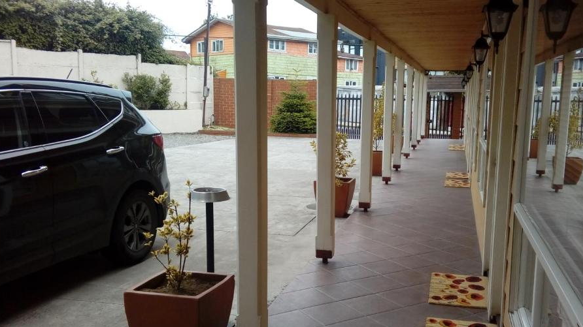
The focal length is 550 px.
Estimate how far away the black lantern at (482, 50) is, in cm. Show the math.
Edge pixels: (486, 35), (475, 65)
Real size ≈ 33.9 cm
Size in the image = √((486 - 475)² + (65 - 35)²) = 32 px
Distance = focal length · real size / size in the image = 550 · 33.9 / 32 = 582.7 cm
